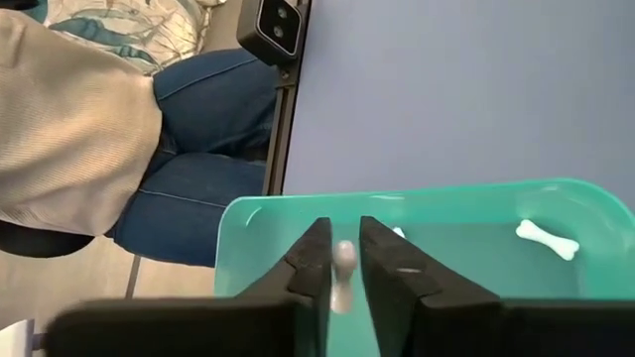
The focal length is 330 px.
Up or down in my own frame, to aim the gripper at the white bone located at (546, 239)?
down
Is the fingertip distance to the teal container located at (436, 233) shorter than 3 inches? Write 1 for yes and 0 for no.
0
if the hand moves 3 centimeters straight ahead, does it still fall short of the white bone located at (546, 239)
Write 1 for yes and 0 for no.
1
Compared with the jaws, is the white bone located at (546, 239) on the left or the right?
right
